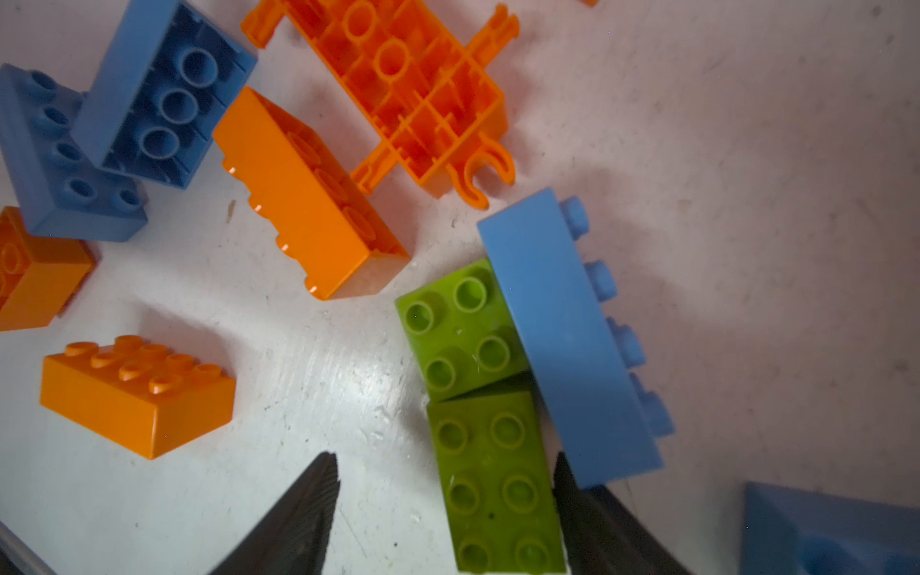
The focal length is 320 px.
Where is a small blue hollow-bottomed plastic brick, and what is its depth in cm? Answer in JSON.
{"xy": [611, 418], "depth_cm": 7.2}
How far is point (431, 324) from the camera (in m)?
0.093
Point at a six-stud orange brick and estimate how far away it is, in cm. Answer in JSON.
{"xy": [135, 392], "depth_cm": 11.6}
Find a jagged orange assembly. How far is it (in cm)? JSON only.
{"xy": [385, 68], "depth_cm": 9.5}
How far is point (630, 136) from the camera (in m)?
0.097
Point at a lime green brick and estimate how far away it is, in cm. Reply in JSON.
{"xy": [496, 488], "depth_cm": 9.0}
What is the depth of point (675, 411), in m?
0.095
